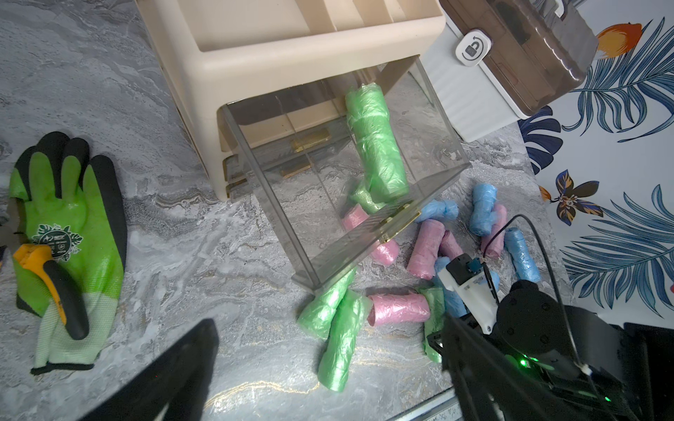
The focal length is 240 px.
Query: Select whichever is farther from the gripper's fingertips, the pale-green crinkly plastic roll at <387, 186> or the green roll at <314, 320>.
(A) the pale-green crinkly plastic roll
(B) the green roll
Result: B
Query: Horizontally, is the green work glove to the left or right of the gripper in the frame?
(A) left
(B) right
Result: A
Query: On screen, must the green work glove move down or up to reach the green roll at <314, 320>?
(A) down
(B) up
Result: A
